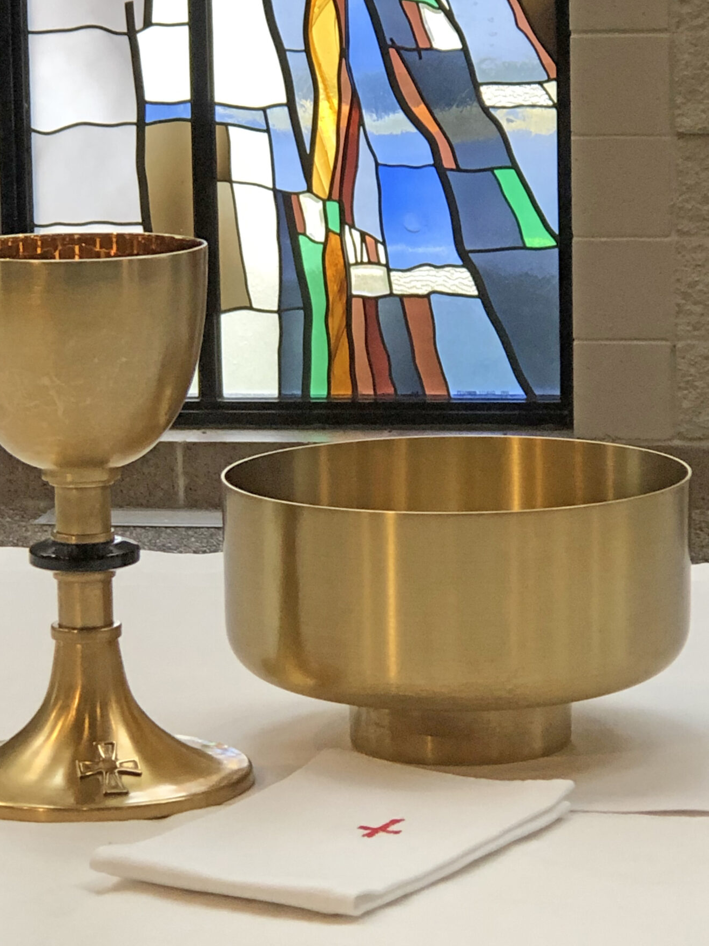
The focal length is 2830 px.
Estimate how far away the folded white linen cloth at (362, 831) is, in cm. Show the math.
Edges: (94, 867), (571, 782)
True span: about 26.0 cm
Span in pixels = sqrt((571 - 94)^2 + (867 - 782)^2) = 485 px
Depth = focal length * true span / span in pixels = 2830 * 26.0 / 485 = 151.7 cm
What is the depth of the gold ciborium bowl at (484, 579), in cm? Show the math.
Edges: (226, 599), (689, 599)
True span: about 26.7 cm
Span in pixels = 689 - 226 = 463 px
Depth = focal length * true span / span in pixels = 2830 * 26.7 / 463 = 163.2 cm
